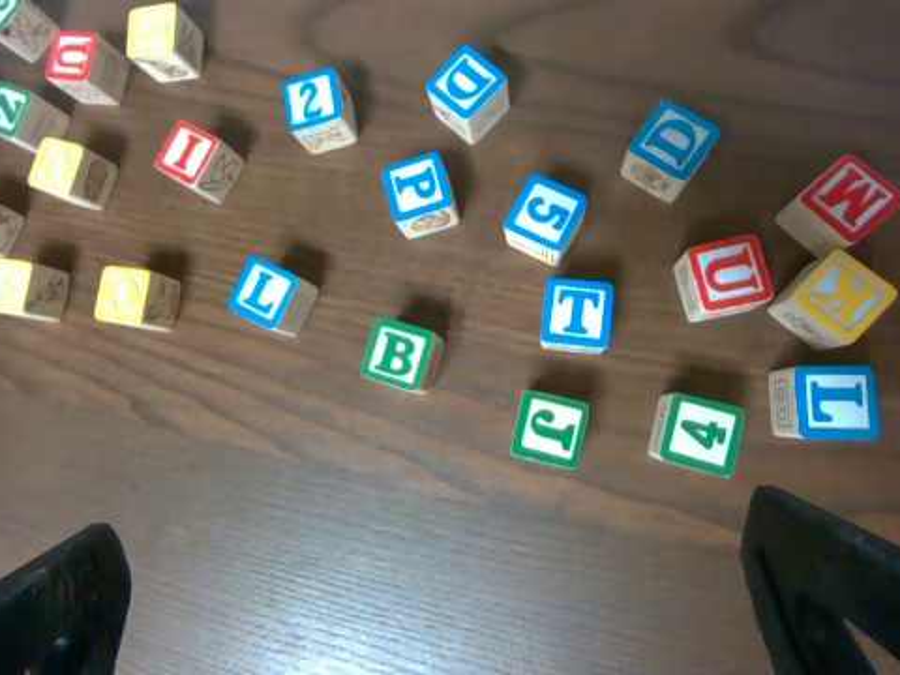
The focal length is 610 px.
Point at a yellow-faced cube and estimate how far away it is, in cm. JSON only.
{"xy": [139, 293], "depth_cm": 32.2}
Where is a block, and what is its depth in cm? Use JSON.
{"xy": [839, 297], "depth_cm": 25.5}
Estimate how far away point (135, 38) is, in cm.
34.3
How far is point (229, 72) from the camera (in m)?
0.364
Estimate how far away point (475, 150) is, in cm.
32.7
